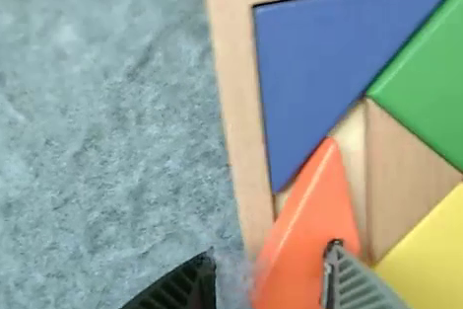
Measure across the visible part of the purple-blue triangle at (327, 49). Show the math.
True size ≈ 3.0 cm
Endpoints: (273, 3), (368, 84)
Size in the image = √((368 − 273)² + (84 − 3)²) = 125 px
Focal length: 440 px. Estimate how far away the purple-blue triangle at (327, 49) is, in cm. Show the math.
Distance from the camera = focal length × true size ÷ size in the image = 440 × 3.0 ÷ 125 = 10.6 cm
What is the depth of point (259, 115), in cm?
11.4
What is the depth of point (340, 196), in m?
0.121
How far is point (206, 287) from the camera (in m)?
0.120
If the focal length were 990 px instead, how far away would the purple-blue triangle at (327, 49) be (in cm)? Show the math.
Distance from the camera = focal length × true size ÷ size in the image = 990 × 3.0 ÷ 125 = 23.8 cm
